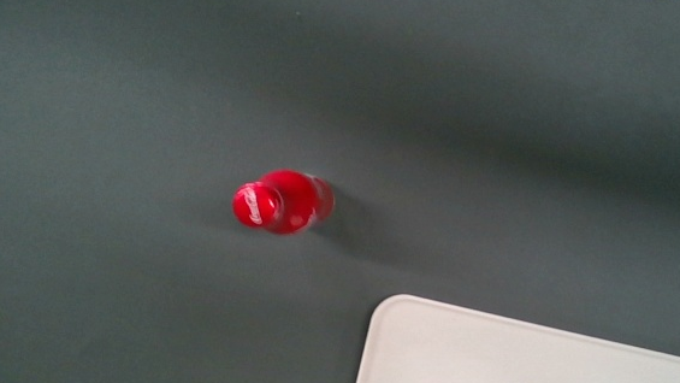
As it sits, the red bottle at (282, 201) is 0.175 meters tall.
